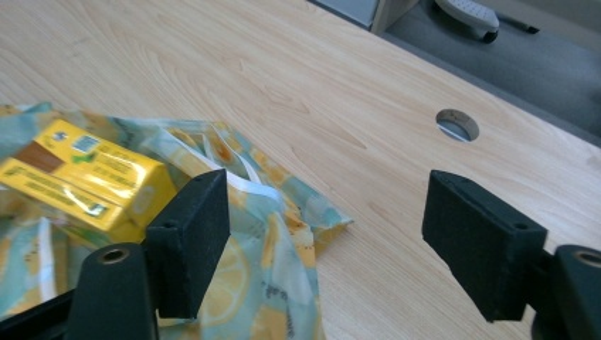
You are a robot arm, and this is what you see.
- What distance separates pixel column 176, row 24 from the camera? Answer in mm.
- approx. 396 mm
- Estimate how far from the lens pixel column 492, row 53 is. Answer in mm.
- approx. 1513 mm
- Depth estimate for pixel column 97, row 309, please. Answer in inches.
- approx. 2.0 in
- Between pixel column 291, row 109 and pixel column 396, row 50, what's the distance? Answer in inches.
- approx. 7.4 in
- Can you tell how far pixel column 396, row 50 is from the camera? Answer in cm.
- approx. 41.3 cm
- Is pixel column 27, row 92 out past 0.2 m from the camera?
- yes
